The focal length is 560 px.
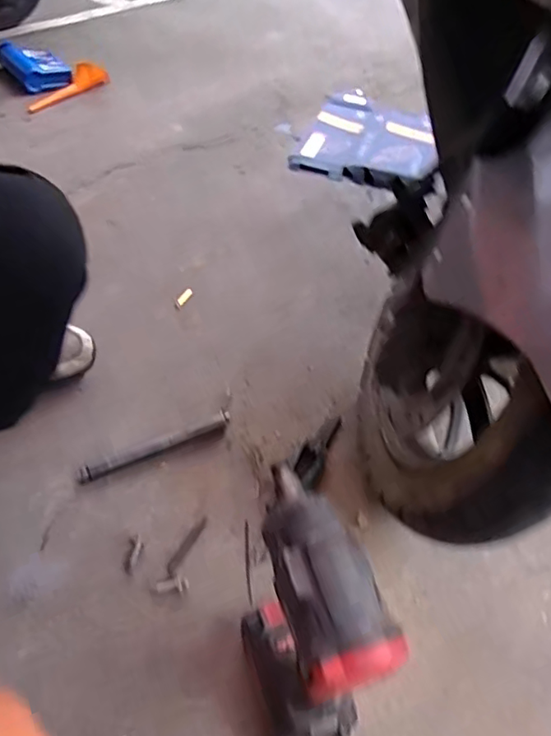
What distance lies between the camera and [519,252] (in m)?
0.410

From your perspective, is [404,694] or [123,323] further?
[123,323]

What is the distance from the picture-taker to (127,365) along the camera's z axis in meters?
0.772

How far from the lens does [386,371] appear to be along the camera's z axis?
55.0 cm

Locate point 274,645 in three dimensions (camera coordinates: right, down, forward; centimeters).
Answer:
(-0.1, 23.3, 47.3)

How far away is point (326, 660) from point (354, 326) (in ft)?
1.972

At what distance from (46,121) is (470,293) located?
1161 millimetres

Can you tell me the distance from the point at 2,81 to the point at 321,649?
56.60 inches

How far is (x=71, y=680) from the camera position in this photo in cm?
51.3

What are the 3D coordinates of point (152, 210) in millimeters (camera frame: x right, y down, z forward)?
(-224, -288, 1005)

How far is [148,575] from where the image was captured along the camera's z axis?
1.946 ft

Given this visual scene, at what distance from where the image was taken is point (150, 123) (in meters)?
1.169

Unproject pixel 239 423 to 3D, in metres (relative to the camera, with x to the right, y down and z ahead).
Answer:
(-0.047, 0.072, 0.722)

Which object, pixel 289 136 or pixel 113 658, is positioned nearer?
pixel 113 658

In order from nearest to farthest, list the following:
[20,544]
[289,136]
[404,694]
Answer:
[404,694] < [20,544] < [289,136]

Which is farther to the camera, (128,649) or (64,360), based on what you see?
(64,360)

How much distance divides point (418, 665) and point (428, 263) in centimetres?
37.9

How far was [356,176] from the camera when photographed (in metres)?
1.127

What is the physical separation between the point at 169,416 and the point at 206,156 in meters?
0.660

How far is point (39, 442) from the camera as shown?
2.203 ft

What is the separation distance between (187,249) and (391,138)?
21.68 inches

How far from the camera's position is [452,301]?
1.407 feet

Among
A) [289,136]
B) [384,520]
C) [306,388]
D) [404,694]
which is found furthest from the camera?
[289,136]
